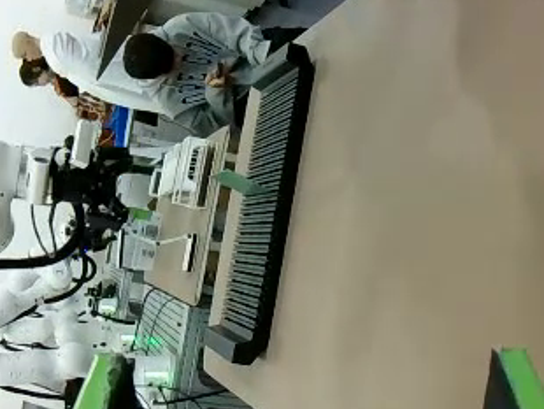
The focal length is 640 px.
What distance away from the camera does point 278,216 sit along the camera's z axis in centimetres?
90.9

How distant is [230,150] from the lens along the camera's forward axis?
6.791ft

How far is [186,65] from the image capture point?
273.7 cm

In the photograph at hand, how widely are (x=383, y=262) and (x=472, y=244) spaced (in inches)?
5.77

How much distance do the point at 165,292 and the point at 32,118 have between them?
3441 millimetres

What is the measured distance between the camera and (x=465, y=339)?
18.93 inches

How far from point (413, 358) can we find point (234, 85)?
2257 mm

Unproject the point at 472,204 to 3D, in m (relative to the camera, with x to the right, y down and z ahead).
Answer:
(0.168, 0.000, 0.511)

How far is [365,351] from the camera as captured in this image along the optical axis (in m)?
0.629

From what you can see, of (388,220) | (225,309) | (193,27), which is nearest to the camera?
(388,220)

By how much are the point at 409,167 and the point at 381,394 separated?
0.226 meters

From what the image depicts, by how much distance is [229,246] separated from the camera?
1162mm

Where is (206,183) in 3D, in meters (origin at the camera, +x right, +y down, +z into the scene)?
(-0.225, -0.071, 2.146)

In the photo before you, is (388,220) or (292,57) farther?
(292,57)

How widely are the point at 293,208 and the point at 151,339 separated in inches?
72.10

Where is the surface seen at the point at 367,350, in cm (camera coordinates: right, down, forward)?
(9.7, 14.9, 62.5)

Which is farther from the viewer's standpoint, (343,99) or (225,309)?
(225,309)

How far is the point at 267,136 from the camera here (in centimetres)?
101.1

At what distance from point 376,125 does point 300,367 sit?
1.023ft

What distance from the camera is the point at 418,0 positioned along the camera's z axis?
2.183ft

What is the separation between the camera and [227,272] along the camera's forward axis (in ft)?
3.716

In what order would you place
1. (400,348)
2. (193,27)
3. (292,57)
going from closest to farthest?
(400,348)
(292,57)
(193,27)
